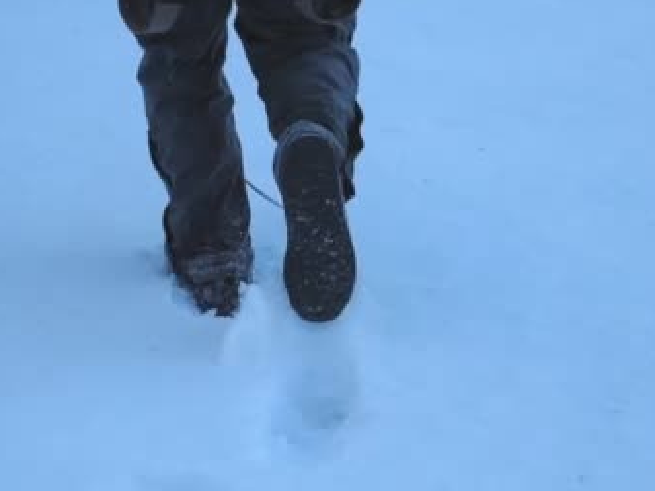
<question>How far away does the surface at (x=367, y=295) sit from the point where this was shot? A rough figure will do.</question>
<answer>I'd estimate 195 cm.</answer>
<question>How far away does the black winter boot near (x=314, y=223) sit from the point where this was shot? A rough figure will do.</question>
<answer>I'd estimate 175 cm.</answer>
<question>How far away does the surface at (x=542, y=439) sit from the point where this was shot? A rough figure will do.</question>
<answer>I'd estimate 171 cm.</answer>
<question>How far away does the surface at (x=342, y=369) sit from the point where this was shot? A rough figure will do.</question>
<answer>I'd estimate 181 cm.</answer>
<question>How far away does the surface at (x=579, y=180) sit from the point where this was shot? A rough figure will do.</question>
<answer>I'd estimate 226 cm.</answer>
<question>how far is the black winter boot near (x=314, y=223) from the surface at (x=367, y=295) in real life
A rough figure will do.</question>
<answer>24 cm</answer>
